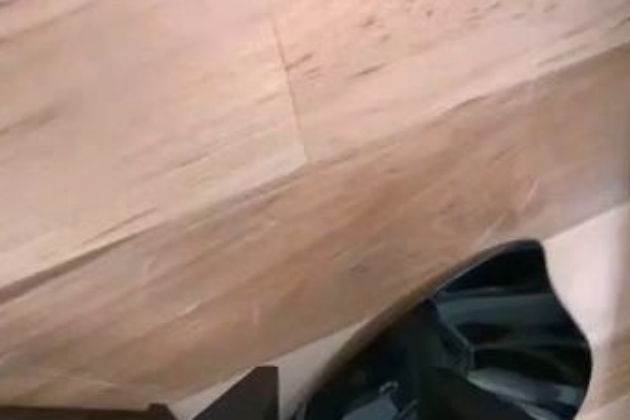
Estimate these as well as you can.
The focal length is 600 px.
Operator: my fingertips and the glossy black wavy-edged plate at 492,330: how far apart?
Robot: About 6.0 cm.
